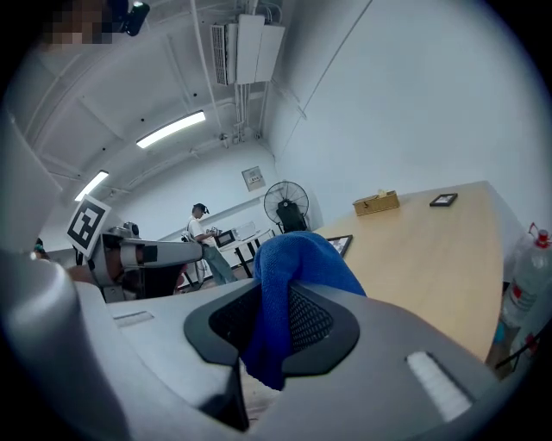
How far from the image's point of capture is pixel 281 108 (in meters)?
2.302

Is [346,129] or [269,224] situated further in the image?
[269,224]

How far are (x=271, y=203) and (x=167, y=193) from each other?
10.703ft

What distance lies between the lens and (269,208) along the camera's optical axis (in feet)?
10.266

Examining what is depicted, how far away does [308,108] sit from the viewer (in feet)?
5.478

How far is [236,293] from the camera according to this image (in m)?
0.079

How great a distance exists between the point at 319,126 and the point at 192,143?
339.9 cm

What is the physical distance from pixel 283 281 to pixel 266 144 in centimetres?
470.9

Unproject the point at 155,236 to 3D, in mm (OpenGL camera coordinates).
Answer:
(-3719, -649, -3142)

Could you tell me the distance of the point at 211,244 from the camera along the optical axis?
6.911ft

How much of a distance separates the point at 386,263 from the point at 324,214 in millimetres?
2323

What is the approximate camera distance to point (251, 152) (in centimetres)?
400.3

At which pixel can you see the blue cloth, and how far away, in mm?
(275, 297), 96 mm

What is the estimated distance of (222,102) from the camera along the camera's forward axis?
7.350 feet

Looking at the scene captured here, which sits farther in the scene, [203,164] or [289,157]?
[203,164]

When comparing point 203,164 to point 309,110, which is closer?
point 309,110

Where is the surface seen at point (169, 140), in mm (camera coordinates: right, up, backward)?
(-2715, 1920, -2481)

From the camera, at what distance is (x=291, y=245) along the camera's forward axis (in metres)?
0.116
